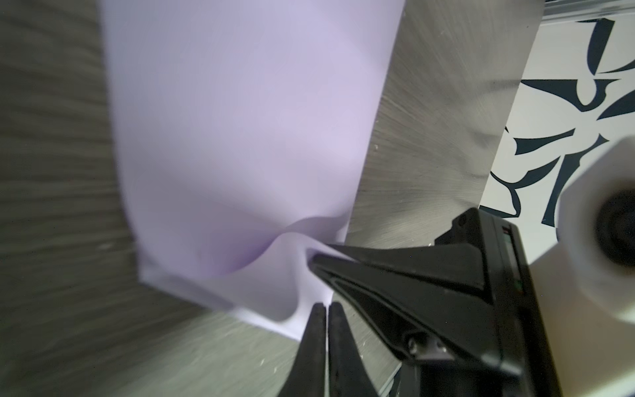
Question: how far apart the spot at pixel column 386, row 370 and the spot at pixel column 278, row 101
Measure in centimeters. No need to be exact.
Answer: Just about 39 cm.

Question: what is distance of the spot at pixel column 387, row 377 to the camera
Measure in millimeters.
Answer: Depth: 350 mm.

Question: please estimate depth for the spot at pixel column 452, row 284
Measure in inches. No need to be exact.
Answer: Close to 4 in.

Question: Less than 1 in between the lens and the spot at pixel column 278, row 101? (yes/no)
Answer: no

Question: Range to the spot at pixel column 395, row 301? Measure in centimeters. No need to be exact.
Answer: Close to 9 cm.

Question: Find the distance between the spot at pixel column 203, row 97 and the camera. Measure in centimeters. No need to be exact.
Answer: Roughly 6 cm.

